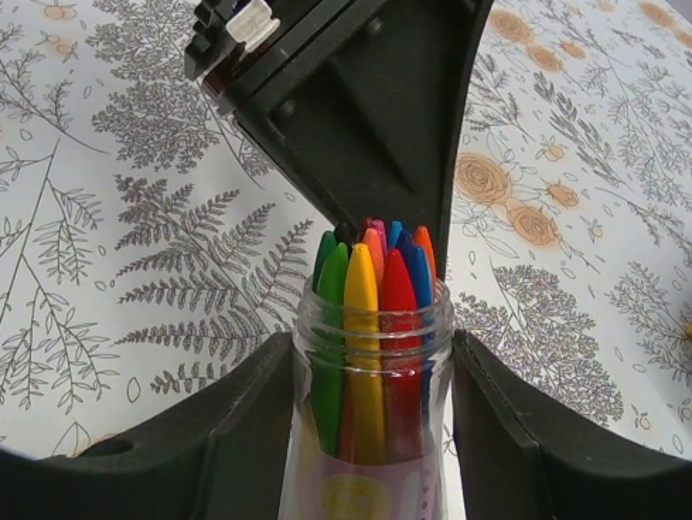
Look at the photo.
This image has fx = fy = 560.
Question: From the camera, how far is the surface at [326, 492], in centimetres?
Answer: 13.0 cm

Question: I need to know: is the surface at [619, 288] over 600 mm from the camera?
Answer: nope

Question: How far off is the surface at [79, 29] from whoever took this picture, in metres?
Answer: 0.305 m

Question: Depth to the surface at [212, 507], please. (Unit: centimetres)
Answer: 7.5 cm

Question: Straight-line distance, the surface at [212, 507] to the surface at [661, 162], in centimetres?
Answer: 40.0 cm

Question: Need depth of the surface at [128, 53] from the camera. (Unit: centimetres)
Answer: 30.3 cm

